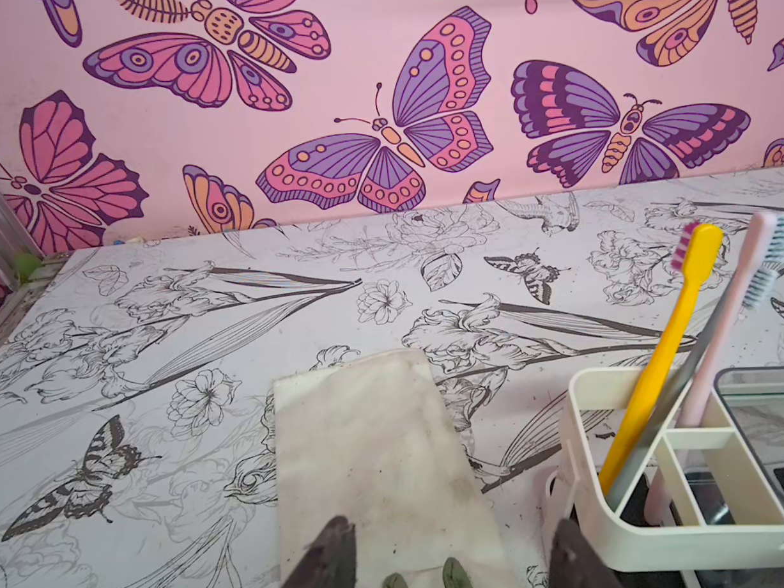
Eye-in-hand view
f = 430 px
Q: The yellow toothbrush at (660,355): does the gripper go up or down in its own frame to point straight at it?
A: It's down in the gripper's frame.
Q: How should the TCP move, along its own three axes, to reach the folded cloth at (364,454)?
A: You'd move 6.4 centimeters to the left, 14.1 centimeters down and 16.3 centimeters forward.
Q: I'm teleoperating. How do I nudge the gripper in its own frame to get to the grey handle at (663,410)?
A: The hand-frame displacement from the fingertips to the grey handle at (663,410) is 10.2 centimeters to the right, 5.2 centimeters down and 10.2 centimeters forward.
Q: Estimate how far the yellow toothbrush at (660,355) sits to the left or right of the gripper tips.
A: Maybe 10.1 centimeters to the right.
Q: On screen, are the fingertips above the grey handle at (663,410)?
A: No.
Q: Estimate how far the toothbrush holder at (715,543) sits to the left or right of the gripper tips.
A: Maybe 10.2 centimeters to the right.
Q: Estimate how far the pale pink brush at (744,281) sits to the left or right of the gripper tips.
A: Maybe 12.5 centimeters to the right.
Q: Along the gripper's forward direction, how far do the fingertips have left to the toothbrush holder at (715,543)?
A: Estimated 4.6 centimeters.
